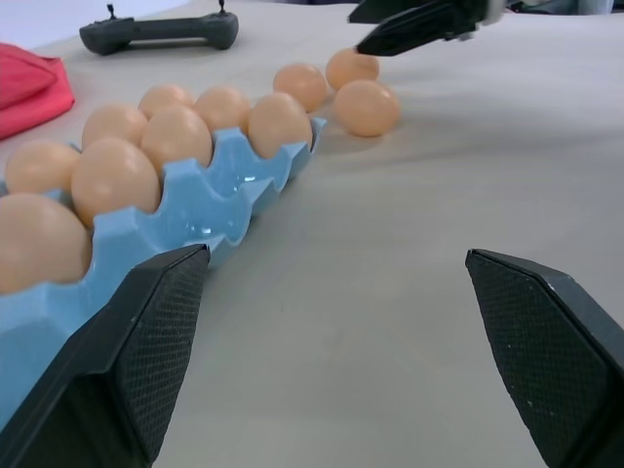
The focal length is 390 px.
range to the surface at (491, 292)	9 cm
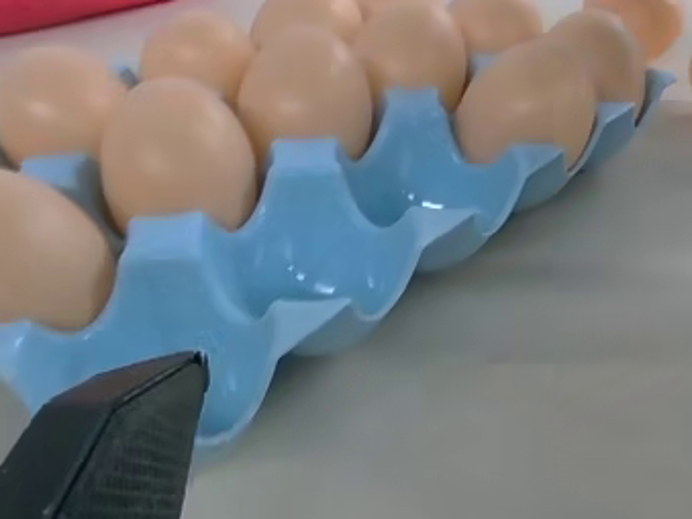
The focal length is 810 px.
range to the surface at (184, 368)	10 cm
